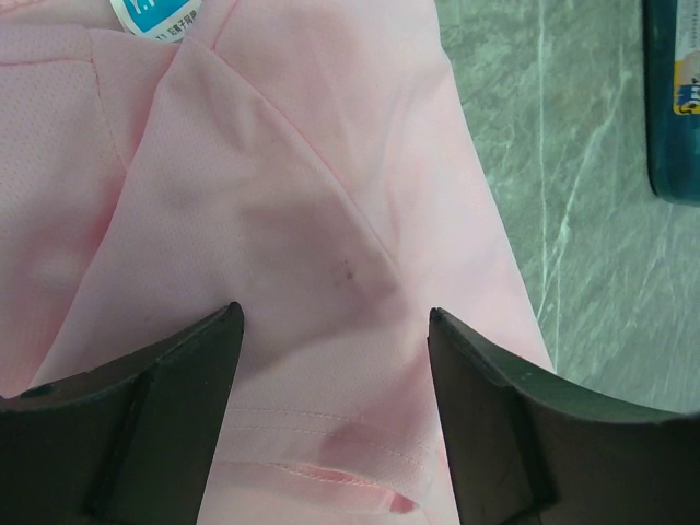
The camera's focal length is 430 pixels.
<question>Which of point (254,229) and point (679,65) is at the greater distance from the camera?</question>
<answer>point (679,65)</answer>
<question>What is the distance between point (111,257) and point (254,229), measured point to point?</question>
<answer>approx. 4.4 centimeters</answer>
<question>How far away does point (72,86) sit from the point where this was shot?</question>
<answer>approx. 11.6 centimeters</answer>
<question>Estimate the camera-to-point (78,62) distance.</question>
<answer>approx. 11.7 centimeters</answer>
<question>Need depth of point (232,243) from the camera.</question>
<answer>approx. 14.2 centimeters</answer>
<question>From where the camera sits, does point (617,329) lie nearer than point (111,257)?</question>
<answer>no</answer>
